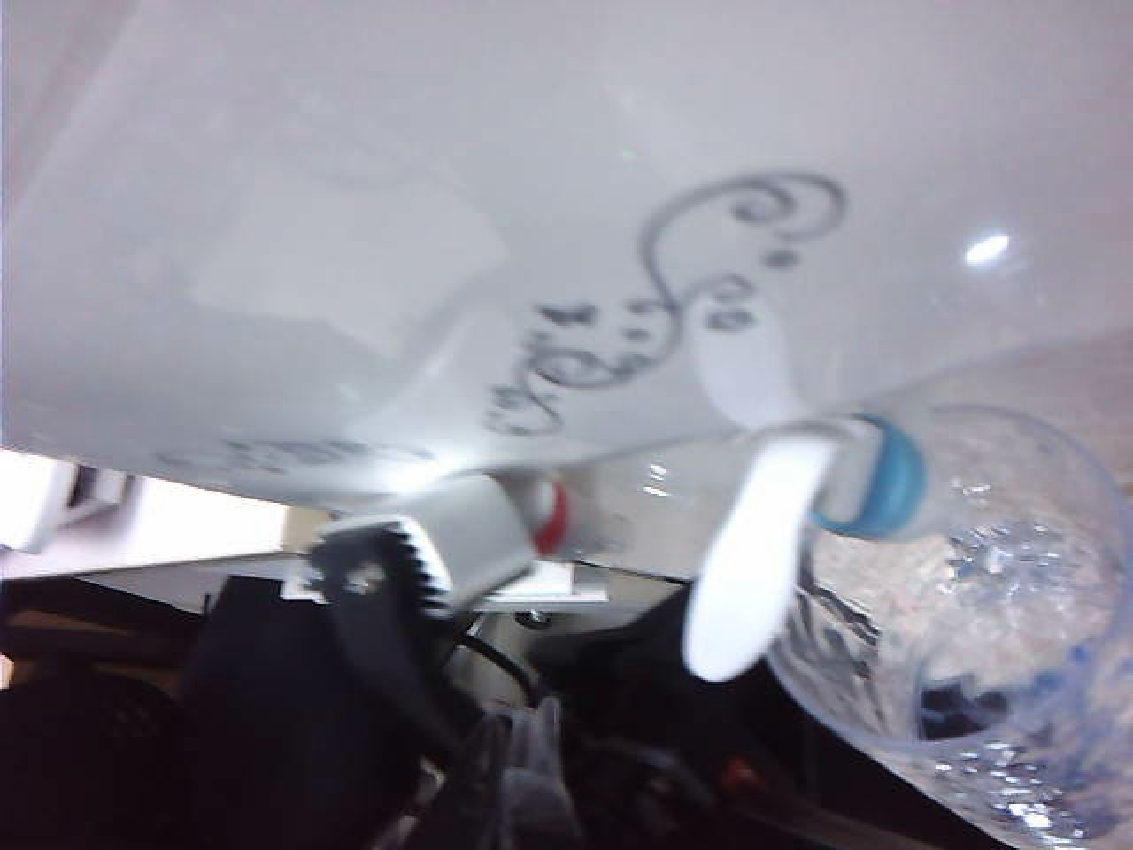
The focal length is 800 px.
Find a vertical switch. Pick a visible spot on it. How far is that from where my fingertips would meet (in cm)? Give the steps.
Where the fingertips would meet: pixel (501, 735), depth ≈ 9.6 cm
Vertical switch: pixel (753, 567), depth ≈ 14.8 cm
Ahead = object depth - fingertip depth = 14.8 - 9.6 = 5.2 cm
Right of the fingertips ≈ 4.1 cm
Down from the fingertips ≈ -1.0 cm
Total distance = √(ahead² + right² + down²) = √(5.2² + 4.1² + (-1.0)²) = 6.7 cm
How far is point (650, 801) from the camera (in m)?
0.170
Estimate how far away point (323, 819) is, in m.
0.879
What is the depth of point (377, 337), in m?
0.115
